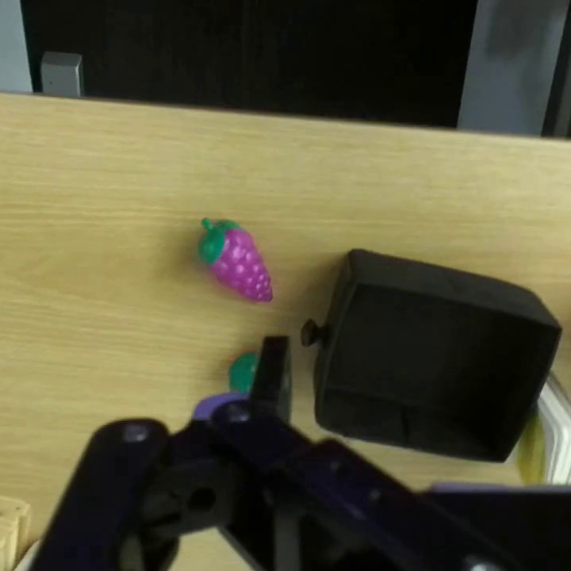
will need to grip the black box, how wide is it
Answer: Around 18 cm.
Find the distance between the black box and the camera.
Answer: Around 44 cm.
